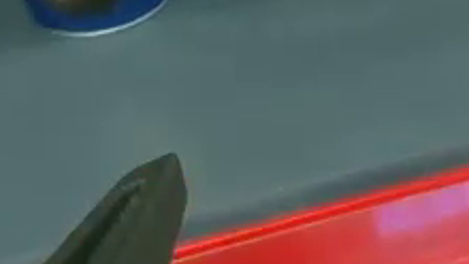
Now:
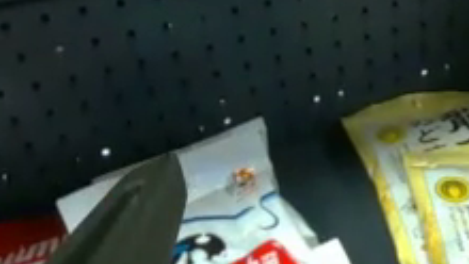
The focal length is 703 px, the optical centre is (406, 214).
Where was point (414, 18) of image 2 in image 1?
hidden
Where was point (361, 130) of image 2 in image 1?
out of view
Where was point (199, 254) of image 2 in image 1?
out of view
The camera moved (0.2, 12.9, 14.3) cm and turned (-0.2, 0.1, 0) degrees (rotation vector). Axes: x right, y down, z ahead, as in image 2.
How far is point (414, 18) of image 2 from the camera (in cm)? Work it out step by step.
Match in image 1: hidden, so can't triangulate
Depth by eye ≈ 56.6 cm
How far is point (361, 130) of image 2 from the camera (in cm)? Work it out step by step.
Match in image 1: out of view, so can't triangulate
Depth by eye ≈ 58.9 cm
